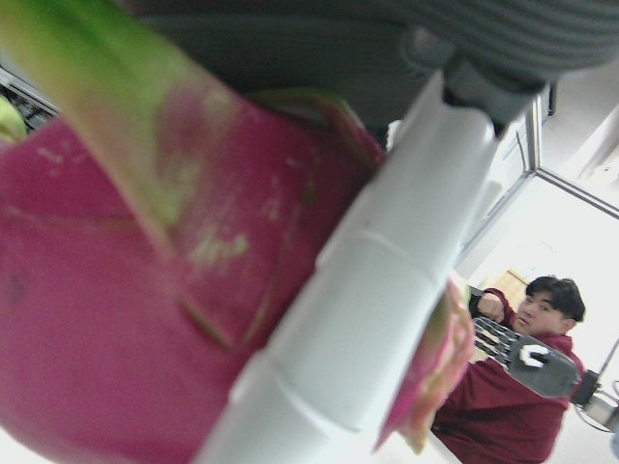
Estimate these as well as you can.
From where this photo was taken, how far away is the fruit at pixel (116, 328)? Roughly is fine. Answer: Approx. 76 millimeters.
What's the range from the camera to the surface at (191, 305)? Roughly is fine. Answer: Approx. 75 millimeters.
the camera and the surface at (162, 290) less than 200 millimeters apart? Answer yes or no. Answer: Yes.
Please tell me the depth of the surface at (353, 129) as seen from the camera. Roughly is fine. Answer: Approx. 86 millimeters.
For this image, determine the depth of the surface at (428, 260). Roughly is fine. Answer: Approx. 67 millimeters.
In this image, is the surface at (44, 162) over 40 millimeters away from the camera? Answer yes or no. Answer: Yes.
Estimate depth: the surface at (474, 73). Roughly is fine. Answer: Approx. 67 millimeters.
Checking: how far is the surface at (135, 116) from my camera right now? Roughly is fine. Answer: Approx. 67 millimeters.
